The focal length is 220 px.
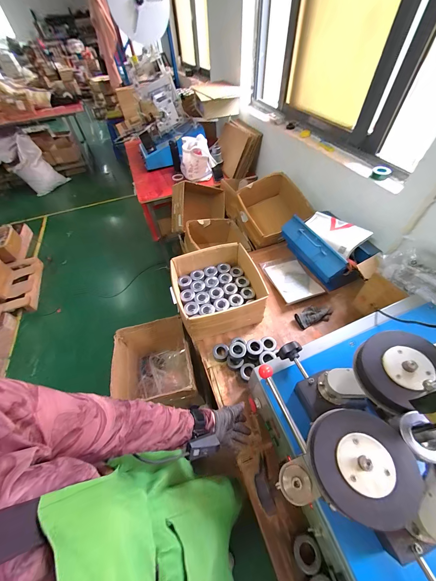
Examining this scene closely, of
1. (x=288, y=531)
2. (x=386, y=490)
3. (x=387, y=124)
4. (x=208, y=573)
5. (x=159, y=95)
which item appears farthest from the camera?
(x=159, y=95)

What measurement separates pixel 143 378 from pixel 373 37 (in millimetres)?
1899

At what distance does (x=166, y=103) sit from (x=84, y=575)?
2050mm

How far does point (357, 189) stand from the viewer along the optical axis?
3.281ft

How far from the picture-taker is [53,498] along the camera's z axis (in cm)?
19.0

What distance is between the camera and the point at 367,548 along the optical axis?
16.52 inches

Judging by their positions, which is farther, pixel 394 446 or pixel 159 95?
pixel 159 95

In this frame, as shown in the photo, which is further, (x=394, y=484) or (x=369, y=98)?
(x=369, y=98)

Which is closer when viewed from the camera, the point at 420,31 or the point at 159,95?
the point at 420,31

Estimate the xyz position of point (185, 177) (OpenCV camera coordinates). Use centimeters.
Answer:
(-24.4, -84.9, 163.8)

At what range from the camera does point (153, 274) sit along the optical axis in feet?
6.656

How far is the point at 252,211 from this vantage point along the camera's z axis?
137.1cm

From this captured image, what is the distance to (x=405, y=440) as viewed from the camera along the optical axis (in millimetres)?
321

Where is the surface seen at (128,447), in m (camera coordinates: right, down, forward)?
(-0.153, 0.269, 0.375)

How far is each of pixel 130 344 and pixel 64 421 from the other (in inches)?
32.27

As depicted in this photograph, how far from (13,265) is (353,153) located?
99.44 inches

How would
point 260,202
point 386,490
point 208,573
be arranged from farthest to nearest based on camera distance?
point 260,202
point 208,573
point 386,490

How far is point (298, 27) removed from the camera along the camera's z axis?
101.0 cm

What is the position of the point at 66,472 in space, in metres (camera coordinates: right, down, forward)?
(-0.148, 0.179, 0.215)

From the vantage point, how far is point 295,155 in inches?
47.91

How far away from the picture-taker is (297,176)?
1.252 m

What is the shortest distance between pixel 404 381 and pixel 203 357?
24.00 inches

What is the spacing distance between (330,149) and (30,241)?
264.0cm
